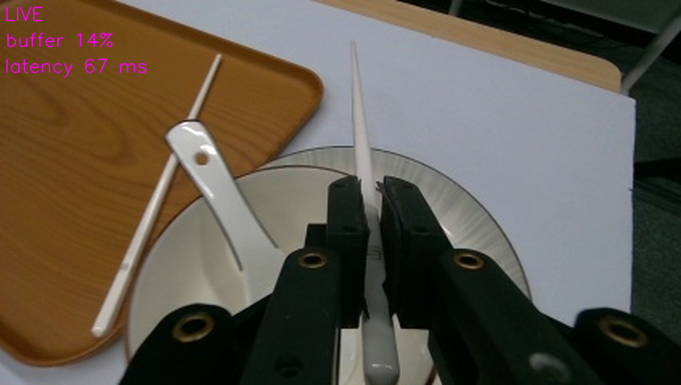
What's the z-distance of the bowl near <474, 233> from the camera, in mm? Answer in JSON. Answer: {"estimate_mm": 200}
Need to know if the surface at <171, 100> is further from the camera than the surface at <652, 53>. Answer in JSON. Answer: {"estimate": false}
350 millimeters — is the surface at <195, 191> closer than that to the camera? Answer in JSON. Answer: {"estimate": true}
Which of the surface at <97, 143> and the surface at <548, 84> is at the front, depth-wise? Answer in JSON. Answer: {"estimate": "surface at <97, 143>"}
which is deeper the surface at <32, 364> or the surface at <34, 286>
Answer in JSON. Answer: {"estimate": "surface at <34, 286>"}
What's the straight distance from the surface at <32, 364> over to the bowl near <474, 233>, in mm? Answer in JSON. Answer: {"estimate_mm": 231}
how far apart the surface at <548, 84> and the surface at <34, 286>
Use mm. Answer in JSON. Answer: {"estimate_mm": 419}
